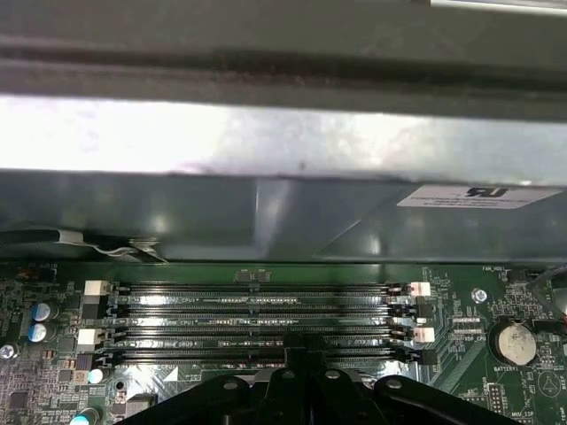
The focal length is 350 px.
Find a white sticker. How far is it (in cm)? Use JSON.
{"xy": [430, 195], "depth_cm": 7.6}
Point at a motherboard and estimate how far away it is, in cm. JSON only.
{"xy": [103, 340], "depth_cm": 15.3}
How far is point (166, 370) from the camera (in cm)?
16.5
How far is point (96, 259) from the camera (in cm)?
17.3
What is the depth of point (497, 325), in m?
0.182
